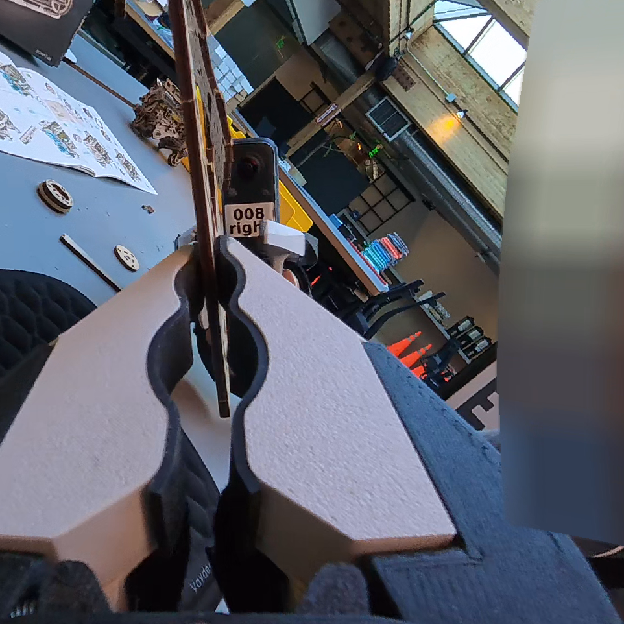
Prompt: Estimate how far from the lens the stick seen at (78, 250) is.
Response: 0.336 m

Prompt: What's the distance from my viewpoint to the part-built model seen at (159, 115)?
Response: 0.712 m

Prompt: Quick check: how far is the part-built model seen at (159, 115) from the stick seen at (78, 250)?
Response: 0.450 m

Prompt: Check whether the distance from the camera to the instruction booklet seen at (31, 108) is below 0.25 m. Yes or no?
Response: no

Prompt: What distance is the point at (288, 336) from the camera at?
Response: 0.099 m

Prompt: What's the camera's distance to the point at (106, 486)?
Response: 0.067 m

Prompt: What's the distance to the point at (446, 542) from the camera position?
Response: 0.069 m

